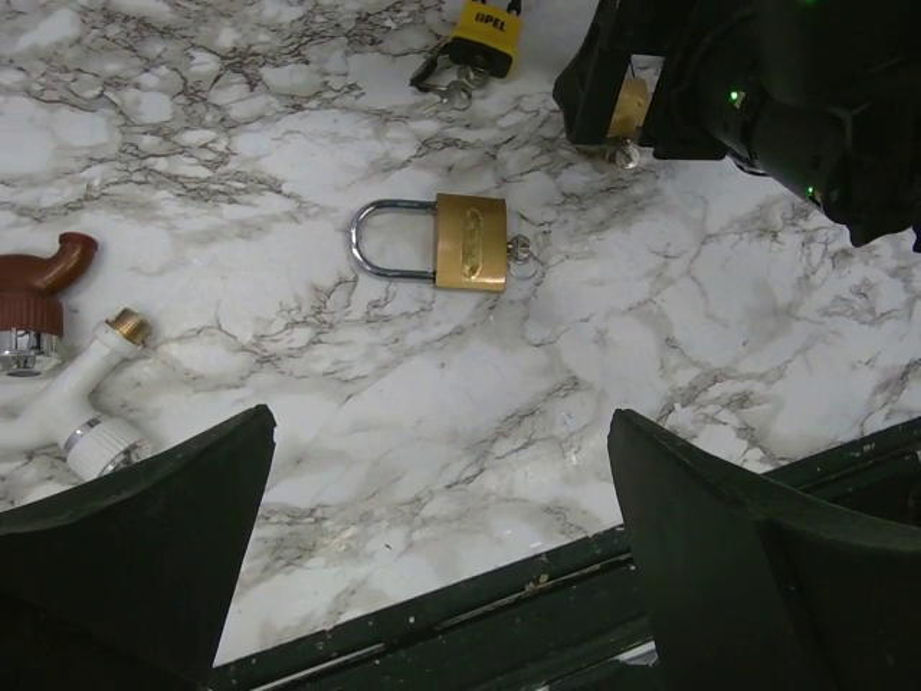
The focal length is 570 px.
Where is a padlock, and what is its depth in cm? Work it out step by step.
Location: (471, 223)
Opposite edges: (350, 233), (508, 246)
Size in the image = √((508 − 350)² + (246 − 233)²) = 159 px
Real size ≈ 11.0 cm
Depth = focal length × real size ÷ size in the image = 570 × 11.0 ÷ 159 = 39.4 cm
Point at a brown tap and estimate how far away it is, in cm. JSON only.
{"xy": [30, 279], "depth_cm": 31.9}
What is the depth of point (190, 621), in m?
0.105
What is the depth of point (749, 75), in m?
0.251
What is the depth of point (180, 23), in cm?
37.0
